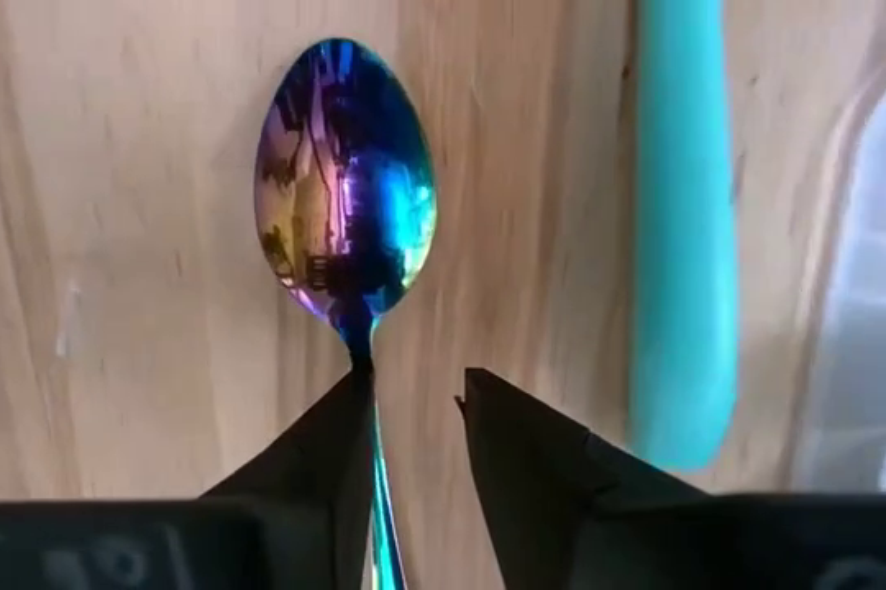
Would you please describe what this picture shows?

A black gripper is positioned over a wooden surface with a shiny, rainbow-coloured spoon, a smooth teal object with a rounded end, and part of a translucent, pale item at the right edge.

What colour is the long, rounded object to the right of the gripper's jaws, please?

It is teal.

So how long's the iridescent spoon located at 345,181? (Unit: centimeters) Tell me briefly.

Estimated 5.9 centimeters.

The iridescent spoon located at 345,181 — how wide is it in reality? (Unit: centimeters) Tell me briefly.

About 3.5 centimeters.

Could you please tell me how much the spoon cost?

I can't tell what the spoon cost from a photo.

